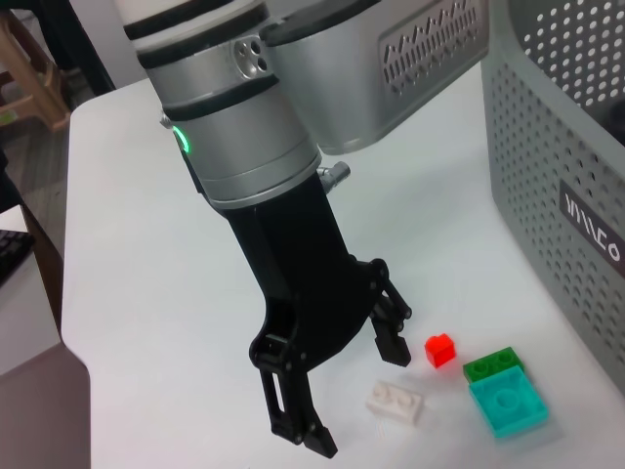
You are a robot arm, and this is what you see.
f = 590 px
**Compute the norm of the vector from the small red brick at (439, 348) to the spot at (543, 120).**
about 0.149 m

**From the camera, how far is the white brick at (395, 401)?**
about 0.362 m

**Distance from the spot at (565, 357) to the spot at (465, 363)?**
about 0.058 m

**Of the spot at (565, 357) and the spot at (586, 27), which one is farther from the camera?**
the spot at (586, 27)

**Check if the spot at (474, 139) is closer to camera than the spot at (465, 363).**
nope

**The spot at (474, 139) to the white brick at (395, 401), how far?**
about 0.258 m

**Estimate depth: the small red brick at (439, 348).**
about 0.364 m

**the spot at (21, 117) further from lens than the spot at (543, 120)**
yep

